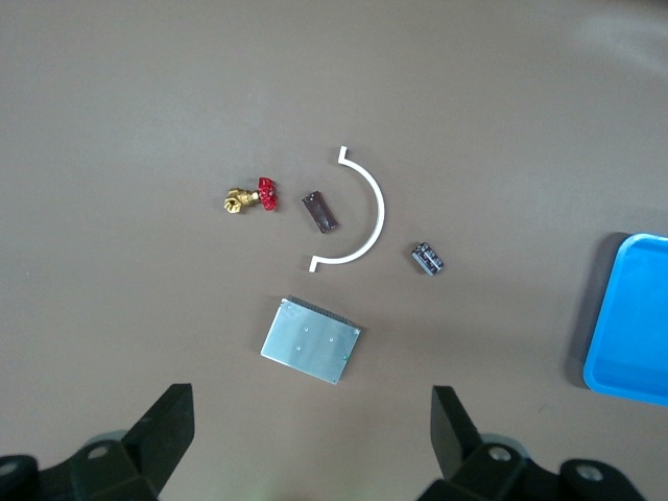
- the dark brown block at pixel (320, 211) distance from viewpoint: 61.9 centimetres
- depth at the surface at (533, 147): 62.9 centimetres
- point-to-point distance the dark brown block at pixel (320, 211)–the surface at (234, 72): 25.0 centimetres
- the surface at (234, 72) depth estimate: 61.5 centimetres
- distance camera to the surface at (180, 244): 64.9 centimetres
